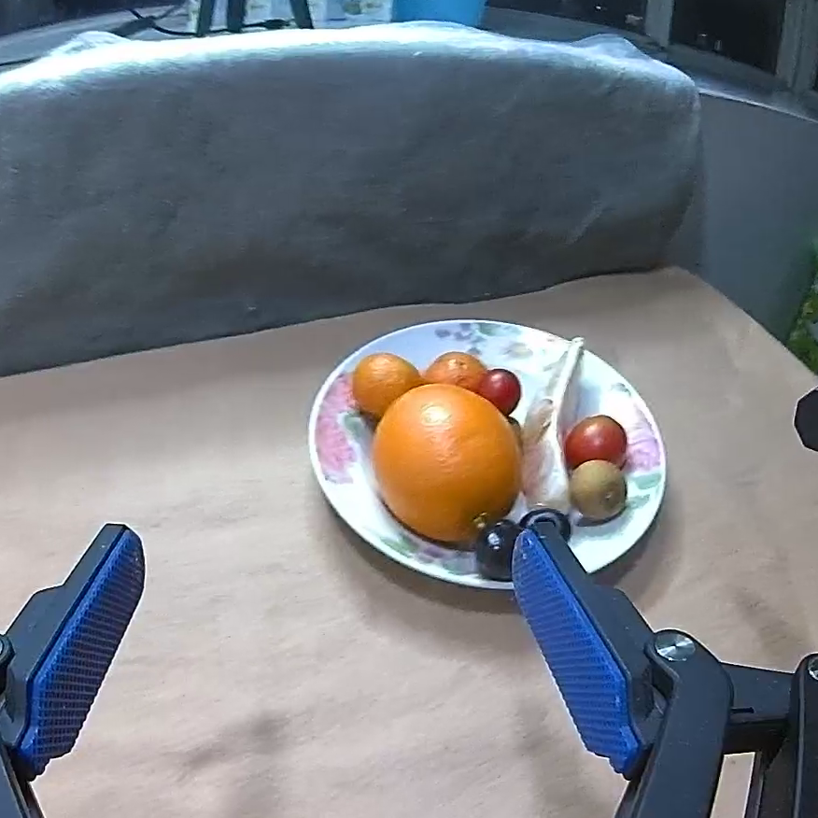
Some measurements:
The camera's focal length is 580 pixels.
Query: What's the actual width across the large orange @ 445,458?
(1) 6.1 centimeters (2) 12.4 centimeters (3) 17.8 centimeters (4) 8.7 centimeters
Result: (1)
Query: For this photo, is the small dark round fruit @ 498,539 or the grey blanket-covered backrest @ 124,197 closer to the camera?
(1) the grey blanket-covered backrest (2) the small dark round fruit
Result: (2)
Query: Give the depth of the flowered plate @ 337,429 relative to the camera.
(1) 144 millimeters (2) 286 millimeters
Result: (2)
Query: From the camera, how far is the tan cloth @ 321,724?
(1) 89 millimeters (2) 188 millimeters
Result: (2)
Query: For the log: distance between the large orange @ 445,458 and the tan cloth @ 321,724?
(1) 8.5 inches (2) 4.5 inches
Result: (2)
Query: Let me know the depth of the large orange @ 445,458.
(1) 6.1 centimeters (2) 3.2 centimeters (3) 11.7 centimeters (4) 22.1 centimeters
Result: (4)
